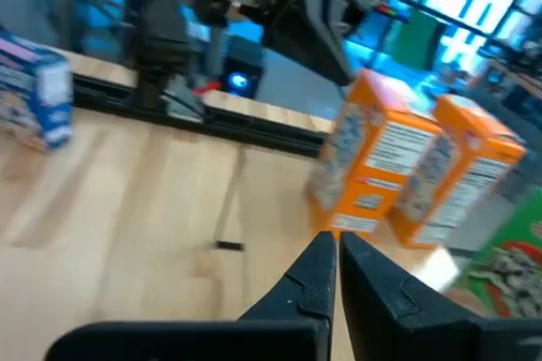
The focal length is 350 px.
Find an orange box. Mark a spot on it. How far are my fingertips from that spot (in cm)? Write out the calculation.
Where the fingertips would meet: at (345, 250), depth ≈ 10.9 cm
Orange box: at (476, 151), depth ≈ 25.7 cm
Ahead = object depth - fingertip depth = 25.7 - 10.9 = 14.8 cm
Right of the fingertips ≈ 11.1 cm
Down from the fingertips ≈ -4.8 cm
Distance = √(ahead² + right² + down²) = √(14.8² + 11.1² + (-4.8)²) = 19.1 cm
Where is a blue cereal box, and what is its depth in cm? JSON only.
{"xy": [26, 74], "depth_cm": 38.5}
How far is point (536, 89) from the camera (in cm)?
299.3
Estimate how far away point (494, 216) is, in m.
2.633
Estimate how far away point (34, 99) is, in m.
0.399
